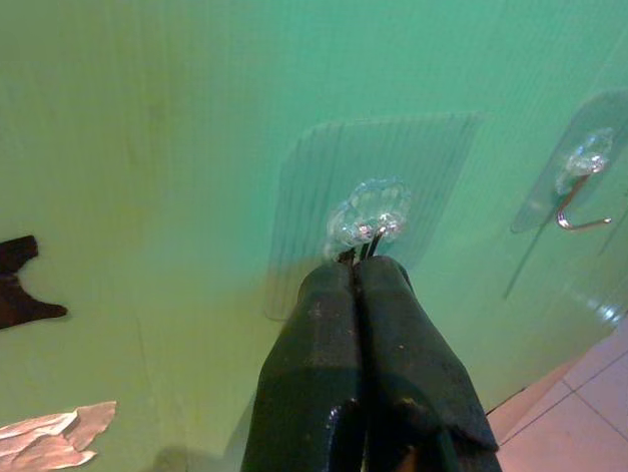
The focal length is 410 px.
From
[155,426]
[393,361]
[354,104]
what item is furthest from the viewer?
[155,426]

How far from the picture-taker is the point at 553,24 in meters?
0.096

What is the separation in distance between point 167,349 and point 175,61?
7.2 cm

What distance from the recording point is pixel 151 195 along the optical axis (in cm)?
7.6

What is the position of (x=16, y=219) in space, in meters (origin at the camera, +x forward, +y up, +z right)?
(0.070, 0.003, -0.051)

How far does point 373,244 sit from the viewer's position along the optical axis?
112 millimetres

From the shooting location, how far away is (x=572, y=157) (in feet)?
0.464

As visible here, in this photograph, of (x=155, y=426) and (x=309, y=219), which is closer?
(x=309, y=219)

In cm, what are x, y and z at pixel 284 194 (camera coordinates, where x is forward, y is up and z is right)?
(9.2, 0.9, -0.6)

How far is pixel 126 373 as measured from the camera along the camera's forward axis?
0.104 meters

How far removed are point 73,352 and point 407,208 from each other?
8.8 cm

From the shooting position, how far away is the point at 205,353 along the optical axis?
0.114m

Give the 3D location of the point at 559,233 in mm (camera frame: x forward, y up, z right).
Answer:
(178, 1, 108)

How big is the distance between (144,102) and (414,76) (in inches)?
2.12

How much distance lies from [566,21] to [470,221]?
6.0cm

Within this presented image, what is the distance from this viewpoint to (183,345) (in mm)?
107

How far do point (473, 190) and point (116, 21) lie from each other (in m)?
0.101

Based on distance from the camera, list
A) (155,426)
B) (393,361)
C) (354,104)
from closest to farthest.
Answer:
1. (393,361)
2. (354,104)
3. (155,426)

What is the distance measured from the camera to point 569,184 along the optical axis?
15.4 centimetres

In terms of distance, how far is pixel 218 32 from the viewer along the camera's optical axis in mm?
65

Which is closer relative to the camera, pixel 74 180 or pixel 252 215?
pixel 74 180

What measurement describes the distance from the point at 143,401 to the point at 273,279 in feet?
0.169
